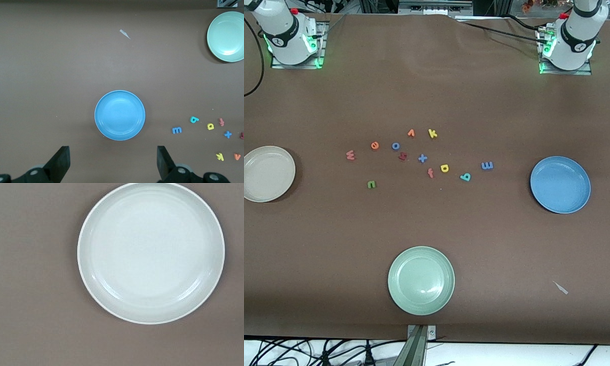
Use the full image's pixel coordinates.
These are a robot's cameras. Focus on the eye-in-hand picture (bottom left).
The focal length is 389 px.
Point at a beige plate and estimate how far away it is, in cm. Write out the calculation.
Location: (152, 252)
Opposite edges: (76, 251), (225, 251)
Apparent span = 225 − 76 = 149 px
Physical span ≈ 20.0 cm
Distance from the camera = focal length × physical span ÷ apparent span = 389 × 20.0 ÷ 149 = 52.2 cm
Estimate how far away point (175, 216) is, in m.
0.526
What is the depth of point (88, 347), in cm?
58.2
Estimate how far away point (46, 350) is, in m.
0.579
